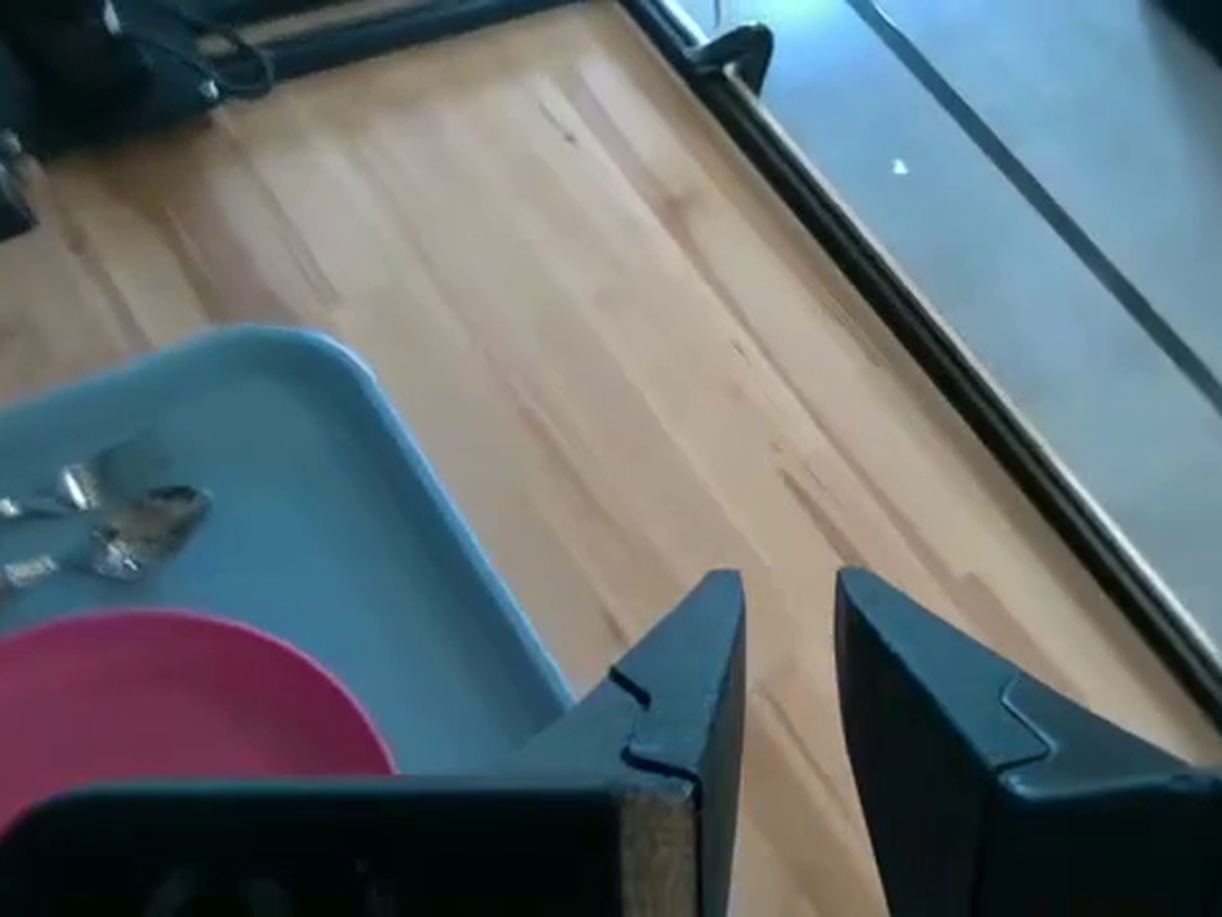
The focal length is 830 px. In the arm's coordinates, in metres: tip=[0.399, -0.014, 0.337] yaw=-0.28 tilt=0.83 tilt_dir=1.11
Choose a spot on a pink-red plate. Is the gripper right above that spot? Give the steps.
Pink-red plate: at (128, 696)
Where the gripper would land: (608, 791)
Gap right in the image ≈ -0.222 m
Gap up in the image ≈ 0.034 m
Image right, in the arm's axes = (cos(yaw), sin(yaw)) = (cos(-0.28), sin(-0.28)) = (0.961, -0.276)
Image up, in the arm's axes = (-sin(yaw), cos(yaw)) = (0.276, 0.961)
Move = gap right × image right + gap up × image up = -0.222 × (0.961, -0.276) + 0.034 × (0.276, 0.961) = (-0.204, 0.094) m
New position = tip + move = (0.399, -0.014) + (-0.204, 0.094) = (0.195, 0.080) m
Length of the move = √((-0.204)² + 0.094²) = 0.225 m
Lined up (within 0.02 m)? 0.225 ≥ 0.02, so no
